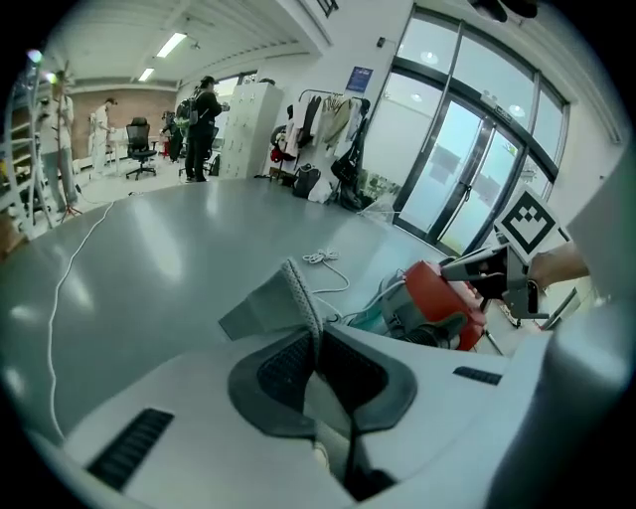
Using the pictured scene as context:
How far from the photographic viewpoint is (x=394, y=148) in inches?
79.62

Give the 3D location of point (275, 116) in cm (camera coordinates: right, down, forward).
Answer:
(-75.8, -244.7, 208.8)

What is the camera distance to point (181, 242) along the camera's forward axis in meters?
0.619

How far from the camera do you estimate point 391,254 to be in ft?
4.543

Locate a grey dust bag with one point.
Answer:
(273, 302)

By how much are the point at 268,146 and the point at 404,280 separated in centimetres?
316.6

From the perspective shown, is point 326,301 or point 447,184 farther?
point 447,184

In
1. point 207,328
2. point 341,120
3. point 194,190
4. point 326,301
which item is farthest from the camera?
point 341,120

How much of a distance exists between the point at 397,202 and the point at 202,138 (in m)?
3.332

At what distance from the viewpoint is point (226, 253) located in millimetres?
684

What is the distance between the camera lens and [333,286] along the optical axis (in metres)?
0.753

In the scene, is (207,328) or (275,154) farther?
(275,154)

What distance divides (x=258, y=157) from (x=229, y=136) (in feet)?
2.531

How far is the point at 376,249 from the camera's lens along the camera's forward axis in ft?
4.433

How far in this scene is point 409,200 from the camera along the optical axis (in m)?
2.273

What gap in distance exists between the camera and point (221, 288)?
1.698 feet

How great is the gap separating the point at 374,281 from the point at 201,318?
2.928 feet

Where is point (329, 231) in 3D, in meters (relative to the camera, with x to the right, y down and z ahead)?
(0.099, -0.200, 1.321)
